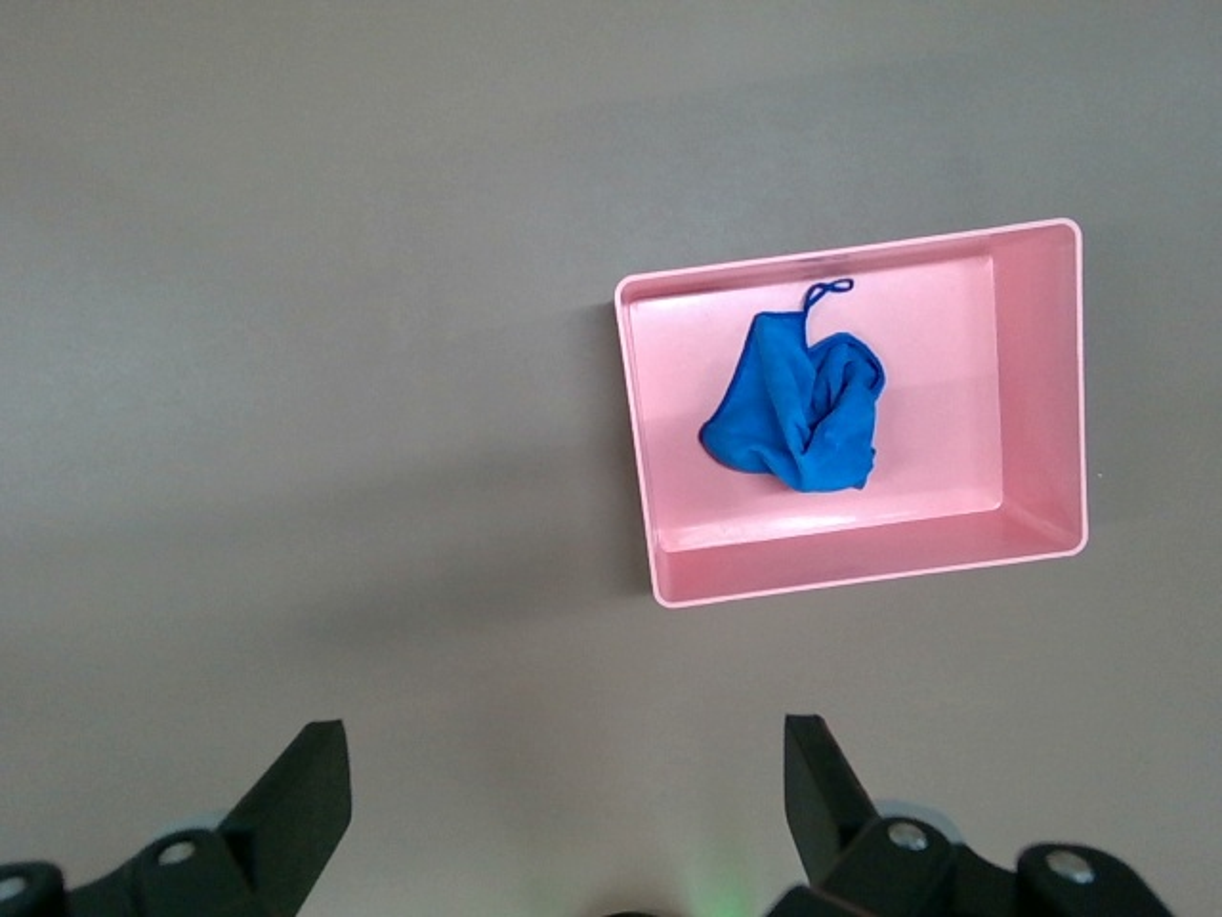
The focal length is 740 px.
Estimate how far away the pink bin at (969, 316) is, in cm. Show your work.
Real size ≈ 33.4 cm
Edge pixels: (635, 443), (1080, 384)
Size in pixels = √((1080 - 635)² + (443 - 384)²) = 449 px
Depth = focal length · real size / size in pixels = 740 · 33.4 / 449 = 55.0 cm
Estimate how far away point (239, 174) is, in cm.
58.6
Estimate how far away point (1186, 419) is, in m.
0.623
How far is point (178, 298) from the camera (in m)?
0.603
